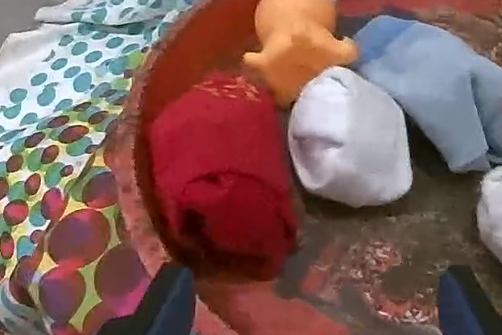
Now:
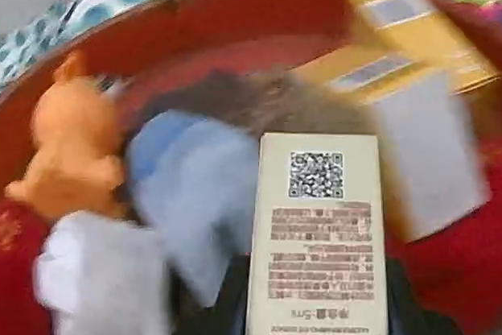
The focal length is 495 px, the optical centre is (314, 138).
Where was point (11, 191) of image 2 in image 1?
[249, 58]
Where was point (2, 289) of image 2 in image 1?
[261, 125]
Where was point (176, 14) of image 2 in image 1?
out of view
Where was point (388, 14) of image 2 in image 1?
out of view
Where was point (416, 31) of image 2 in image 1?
out of view
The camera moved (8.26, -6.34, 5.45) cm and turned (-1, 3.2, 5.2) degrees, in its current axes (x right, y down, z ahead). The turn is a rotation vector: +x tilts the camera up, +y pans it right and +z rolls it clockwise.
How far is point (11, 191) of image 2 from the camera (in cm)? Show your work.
Match in image 1: (249, 58)
Lens distortion: too large to triangulate
Depth ~ 18.7 cm
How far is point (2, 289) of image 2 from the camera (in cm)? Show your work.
Match in image 1: (261, 125)
Lens distortion: too large to triangulate
Depth ~ 15.3 cm
